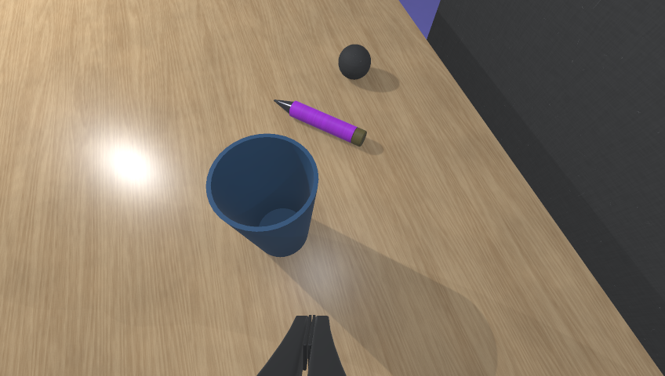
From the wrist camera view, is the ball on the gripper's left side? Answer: No.
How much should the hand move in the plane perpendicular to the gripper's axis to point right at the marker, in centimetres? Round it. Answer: 0 cm right; 15 cm up.
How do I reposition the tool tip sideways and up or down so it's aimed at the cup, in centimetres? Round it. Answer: 5 cm left; 7 cm up.
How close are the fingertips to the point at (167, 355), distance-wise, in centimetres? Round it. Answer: 16 cm.
